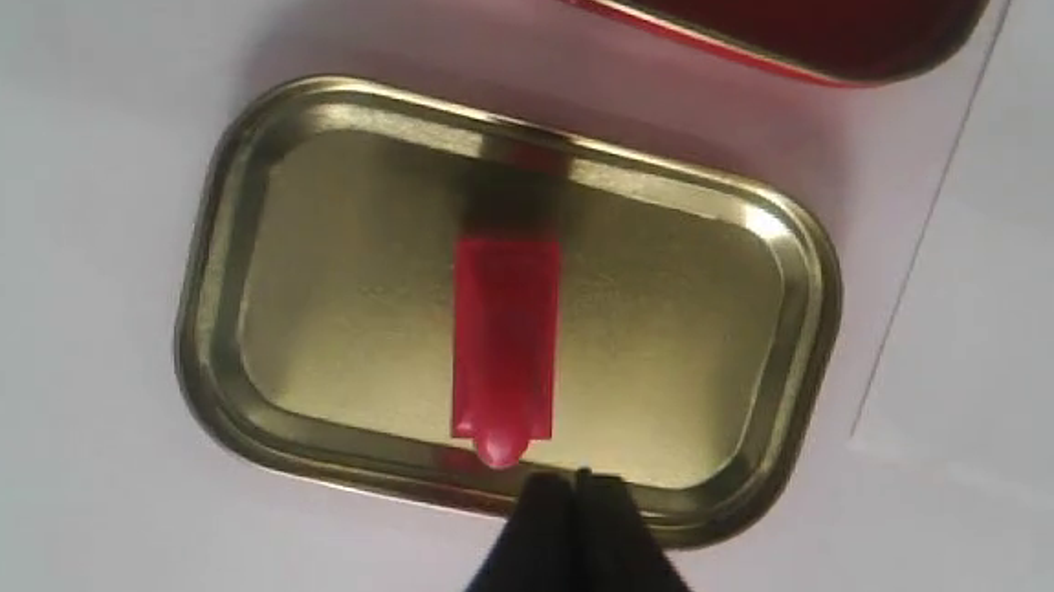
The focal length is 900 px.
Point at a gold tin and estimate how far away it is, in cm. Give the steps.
Position in the image: (699, 299)
Opposite edges: (194, 242), (811, 402)
Size in pixels = √((811 − 194)² + (402 − 242)²) = 637 px
True size ≈ 13.7 cm
Distance = focal length × true size ÷ size in pixels = 900 × 13.7 ÷ 637 = 19.4 cm
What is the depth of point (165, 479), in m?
0.206
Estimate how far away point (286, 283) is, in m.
0.195
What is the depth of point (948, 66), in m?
0.202
